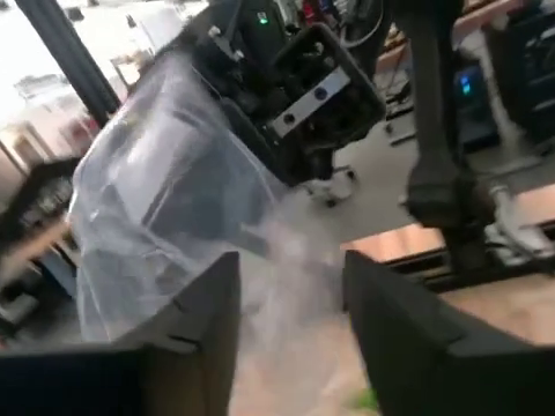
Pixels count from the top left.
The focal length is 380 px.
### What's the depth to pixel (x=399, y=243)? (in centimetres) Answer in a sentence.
Relative to the camera, pixel (x=399, y=243) sits at a depth of 65.5 centimetres.

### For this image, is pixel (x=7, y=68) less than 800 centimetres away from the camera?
Yes.

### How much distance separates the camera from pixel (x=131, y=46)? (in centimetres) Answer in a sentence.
Measured from the camera, pixel (x=131, y=46) is 379.8 centimetres away.

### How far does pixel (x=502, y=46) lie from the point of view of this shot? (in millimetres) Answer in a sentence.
From the lens, pixel (x=502, y=46) is about 1801 millimetres away.

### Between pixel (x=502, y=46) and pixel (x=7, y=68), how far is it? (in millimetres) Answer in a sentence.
The estimated distance from pixel (x=502, y=46) to pixel (x=7, y=68) is 4236 millimetres.

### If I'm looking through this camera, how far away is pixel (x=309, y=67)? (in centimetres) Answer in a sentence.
From where the picture was taken, pixel (x=309, y=67) is about 18.8 centimetres away.

